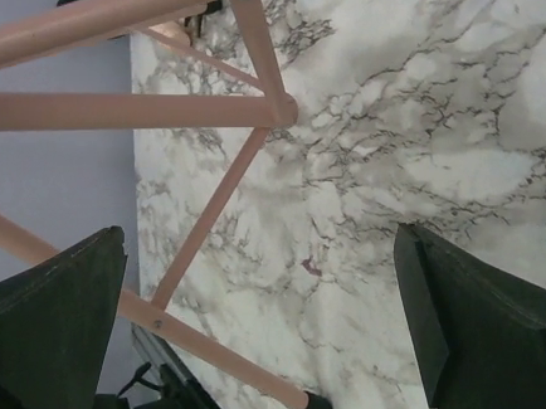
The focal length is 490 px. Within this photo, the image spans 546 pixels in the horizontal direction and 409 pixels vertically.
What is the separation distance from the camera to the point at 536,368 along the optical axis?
7.1 cm

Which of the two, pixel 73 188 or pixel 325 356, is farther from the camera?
pixel 73 188

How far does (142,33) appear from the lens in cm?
70.6

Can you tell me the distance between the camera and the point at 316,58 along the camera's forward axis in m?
0.34

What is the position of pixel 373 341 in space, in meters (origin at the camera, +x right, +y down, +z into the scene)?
(0.063, 0.086, 0.316)

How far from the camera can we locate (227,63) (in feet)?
1.53

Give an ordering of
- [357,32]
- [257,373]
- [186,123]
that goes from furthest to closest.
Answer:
1. [257,373]
2. [357,32]
3. [186,123]

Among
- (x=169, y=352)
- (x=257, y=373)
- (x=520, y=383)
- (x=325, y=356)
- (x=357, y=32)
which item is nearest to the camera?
(x=520, y=383)

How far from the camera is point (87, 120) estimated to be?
24.7 centimetres

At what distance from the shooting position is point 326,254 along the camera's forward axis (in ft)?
1.15

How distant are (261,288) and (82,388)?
0.33 m

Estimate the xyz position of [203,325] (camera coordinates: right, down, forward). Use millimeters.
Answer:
(-81, 140, 588)

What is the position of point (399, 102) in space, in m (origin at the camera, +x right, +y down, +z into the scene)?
(0.071, -0.058, 0.274)

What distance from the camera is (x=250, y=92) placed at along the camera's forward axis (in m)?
0.43

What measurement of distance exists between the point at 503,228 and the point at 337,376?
18.0 cm

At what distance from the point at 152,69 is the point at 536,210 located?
0.58 meters

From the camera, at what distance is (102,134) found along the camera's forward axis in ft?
2.72

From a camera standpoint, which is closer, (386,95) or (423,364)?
(423,364)

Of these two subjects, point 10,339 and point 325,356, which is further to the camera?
point 325,356

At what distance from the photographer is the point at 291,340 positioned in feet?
1.34

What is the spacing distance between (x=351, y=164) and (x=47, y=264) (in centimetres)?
23.1

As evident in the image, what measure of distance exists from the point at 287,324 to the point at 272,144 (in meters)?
0.15

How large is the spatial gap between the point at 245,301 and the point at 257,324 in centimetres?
2.7
